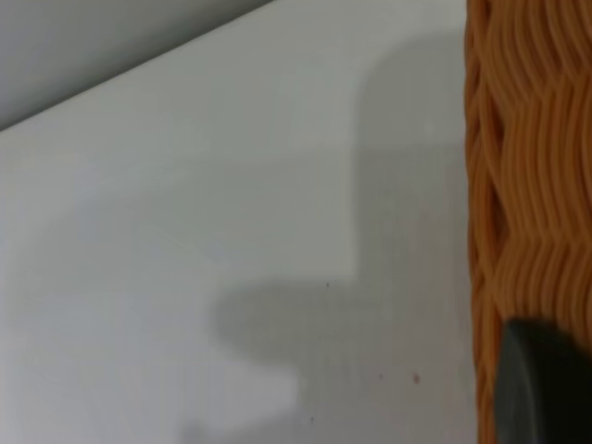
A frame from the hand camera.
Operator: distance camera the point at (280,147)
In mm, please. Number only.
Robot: 311
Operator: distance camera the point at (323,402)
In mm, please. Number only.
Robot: 286
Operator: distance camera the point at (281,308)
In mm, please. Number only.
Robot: 295
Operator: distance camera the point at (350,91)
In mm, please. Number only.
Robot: 315
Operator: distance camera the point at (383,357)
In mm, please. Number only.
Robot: 288
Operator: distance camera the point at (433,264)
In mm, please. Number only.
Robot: 296
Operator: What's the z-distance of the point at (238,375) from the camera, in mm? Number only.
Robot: 290
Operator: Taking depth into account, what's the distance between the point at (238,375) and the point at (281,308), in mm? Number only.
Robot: 33
